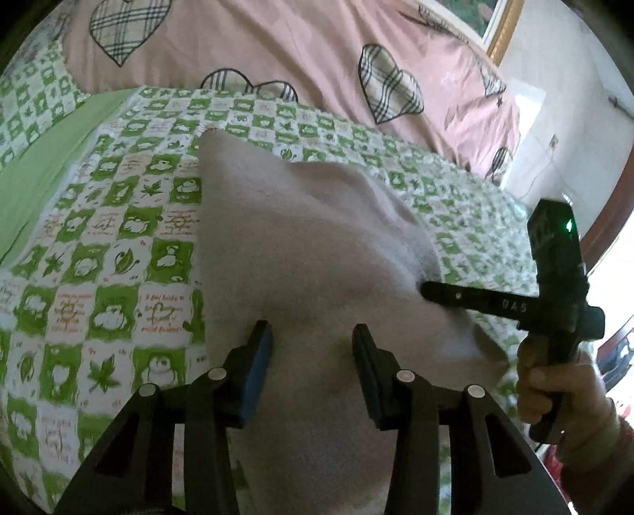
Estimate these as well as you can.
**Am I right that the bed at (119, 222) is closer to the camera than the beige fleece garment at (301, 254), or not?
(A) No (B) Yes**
(A)

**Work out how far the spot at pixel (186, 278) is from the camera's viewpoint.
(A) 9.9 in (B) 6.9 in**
(B)

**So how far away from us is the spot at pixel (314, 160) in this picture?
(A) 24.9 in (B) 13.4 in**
(B)

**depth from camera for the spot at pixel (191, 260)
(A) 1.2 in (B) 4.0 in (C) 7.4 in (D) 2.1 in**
(C)

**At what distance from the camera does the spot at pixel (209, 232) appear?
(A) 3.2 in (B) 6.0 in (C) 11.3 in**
(B)

